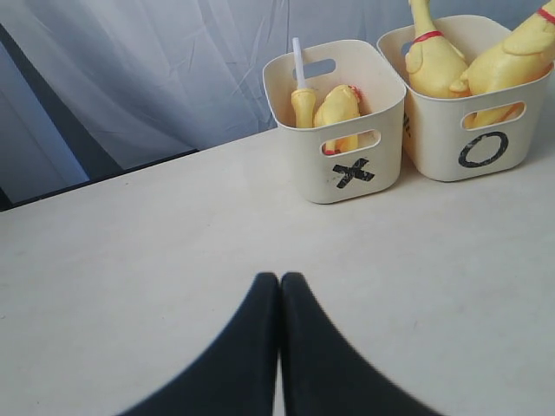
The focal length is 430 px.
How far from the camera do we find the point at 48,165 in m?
1.162

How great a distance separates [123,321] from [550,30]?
0.621m

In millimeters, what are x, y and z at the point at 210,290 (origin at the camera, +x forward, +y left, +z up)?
(557, 86, -133)

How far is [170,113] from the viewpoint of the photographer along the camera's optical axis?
97.5 cm

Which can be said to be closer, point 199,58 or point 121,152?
point 199,58

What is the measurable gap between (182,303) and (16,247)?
0.346 meters

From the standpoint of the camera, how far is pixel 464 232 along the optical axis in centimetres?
54.7

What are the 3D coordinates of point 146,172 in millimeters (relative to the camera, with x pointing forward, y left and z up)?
(797, 241, 29)

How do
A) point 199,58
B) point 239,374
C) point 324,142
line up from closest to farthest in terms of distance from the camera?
point 239,374 < point 324,142 < point 199,58

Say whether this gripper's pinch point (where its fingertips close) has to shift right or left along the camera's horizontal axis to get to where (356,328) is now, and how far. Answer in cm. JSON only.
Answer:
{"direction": "right", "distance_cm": 8.8}

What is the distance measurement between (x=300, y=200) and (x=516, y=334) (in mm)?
325

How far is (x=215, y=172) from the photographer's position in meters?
0.753

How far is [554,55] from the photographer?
52.2 centimetres

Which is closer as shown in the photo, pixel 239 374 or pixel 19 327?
pixel 239 374

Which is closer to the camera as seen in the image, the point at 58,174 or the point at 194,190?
the point at 194,190

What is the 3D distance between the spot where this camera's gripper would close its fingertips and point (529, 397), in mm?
391

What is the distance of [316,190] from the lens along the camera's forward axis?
615mm

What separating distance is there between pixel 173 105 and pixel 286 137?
0.465 metres

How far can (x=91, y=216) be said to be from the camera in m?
0.731

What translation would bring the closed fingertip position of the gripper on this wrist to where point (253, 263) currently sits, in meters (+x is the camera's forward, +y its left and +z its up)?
(0.458, 0.033, -0.069)

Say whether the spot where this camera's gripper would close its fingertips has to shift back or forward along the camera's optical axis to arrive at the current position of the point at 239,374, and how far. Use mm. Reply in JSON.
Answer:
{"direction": "back", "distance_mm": 51}

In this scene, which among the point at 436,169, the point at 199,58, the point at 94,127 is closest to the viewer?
the point at 436,169

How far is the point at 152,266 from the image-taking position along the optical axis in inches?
24.08

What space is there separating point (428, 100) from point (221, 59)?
464 millimetres

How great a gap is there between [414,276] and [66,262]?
505mm

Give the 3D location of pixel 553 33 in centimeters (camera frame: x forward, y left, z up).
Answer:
(49.5, -31.8, 17.9)

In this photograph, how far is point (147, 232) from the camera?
0.669 m
